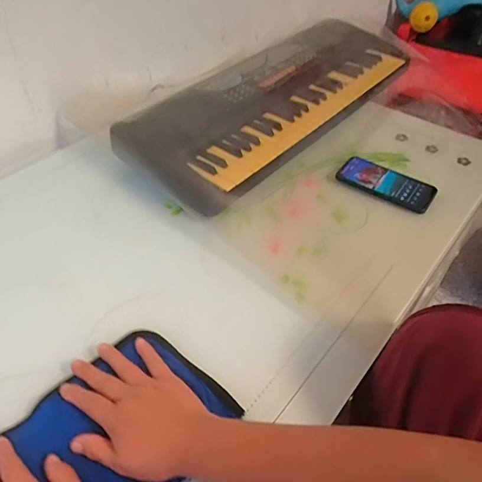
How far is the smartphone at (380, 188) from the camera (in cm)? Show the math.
Edges: (341, 167), (431, 202)
Actual size across the view ~ 17.2 cm
Size in pixels = sqrt((431 - 341)**2 + (202 - 167)**2) = 97 px
Focal length ~ 430 px
Depth = focal length * actual size / size in pixels = 430 * 17.2 / 97 = 76.2 cm
